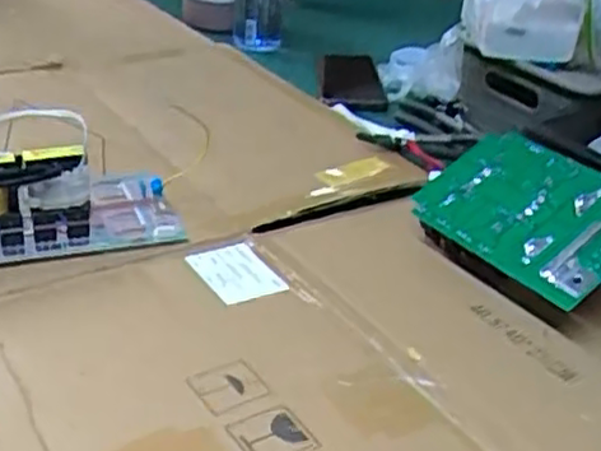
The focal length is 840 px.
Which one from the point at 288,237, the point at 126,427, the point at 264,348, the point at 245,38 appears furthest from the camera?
the point at 245,38

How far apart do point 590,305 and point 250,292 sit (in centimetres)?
24.2

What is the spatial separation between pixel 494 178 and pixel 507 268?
0.325 feet

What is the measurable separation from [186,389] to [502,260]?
248 mm

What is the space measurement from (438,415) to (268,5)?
0.774 meters

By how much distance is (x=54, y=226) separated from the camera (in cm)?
59.8

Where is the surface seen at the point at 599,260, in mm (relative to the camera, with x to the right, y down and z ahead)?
(203, 24, 564)

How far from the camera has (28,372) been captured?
0.490m

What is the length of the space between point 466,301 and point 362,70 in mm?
709

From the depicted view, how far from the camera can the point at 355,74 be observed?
1.238m

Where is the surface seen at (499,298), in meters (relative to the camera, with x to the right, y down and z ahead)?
(0.143, 0.053, 0.599)

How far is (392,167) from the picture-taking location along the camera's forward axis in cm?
76.9

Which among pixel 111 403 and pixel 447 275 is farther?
pixel 447 275

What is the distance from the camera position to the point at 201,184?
72.4 centimetres

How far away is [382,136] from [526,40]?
0.573 feet

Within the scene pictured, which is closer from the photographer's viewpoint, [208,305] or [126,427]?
[126,427]

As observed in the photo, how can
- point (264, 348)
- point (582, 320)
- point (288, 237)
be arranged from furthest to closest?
1. point (288, 237)
2. point (582, 320)
3. point (264, 348)

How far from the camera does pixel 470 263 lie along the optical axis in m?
0.629

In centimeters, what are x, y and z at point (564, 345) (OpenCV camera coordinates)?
(17.6, 8.0, 55.4)

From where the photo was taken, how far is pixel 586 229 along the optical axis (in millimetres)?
587

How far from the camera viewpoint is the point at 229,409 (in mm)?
471

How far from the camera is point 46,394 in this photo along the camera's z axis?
0.471 meters

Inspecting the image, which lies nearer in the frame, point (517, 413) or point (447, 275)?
point (517, 413)
